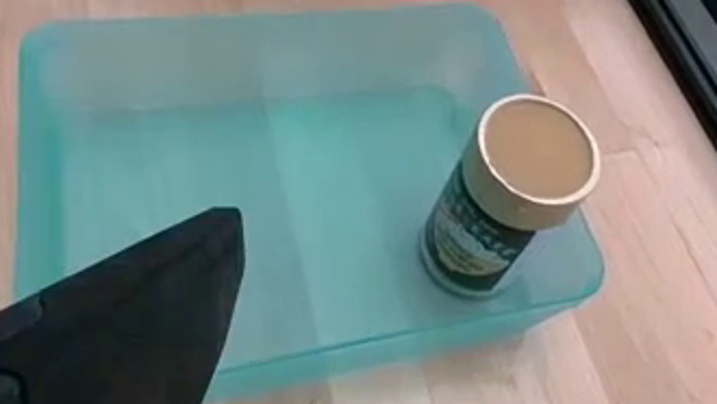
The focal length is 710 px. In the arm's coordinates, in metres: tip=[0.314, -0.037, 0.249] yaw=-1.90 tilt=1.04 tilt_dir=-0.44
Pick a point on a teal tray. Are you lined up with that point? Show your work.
Teal tray: pixel (292, 118)
Where the gripper would land if it went straight down: below the image
Gap right in the image ≈ -0.048 m
Gap up in the image ≈ 0.206 m
Image right, in the arm's axes = (cos(yaw), sin(yaw)) = (cos(-1.90), sin(-1.90)) = (-0.323, -0.946)
Image up, in the arm's axes = (-sin(yaw), cos(yaw)) = (0.946, -0.323)
Move = gap right * image right + gap up * image up = -0.048 * (-0.323, -0.946) + 0.206 * (0.946, -0.323) = (0.210, -0.021) m
New position = tip + move = (0.314, -0.037) + (0.210, -0.021) = (0.524, -0.058) m
Length of the move = sqrt(0.210^2 + (-0.021)^2) = 0.211 m
Lined up (within 0.02 m)? 0.211 >= 0.02, so no
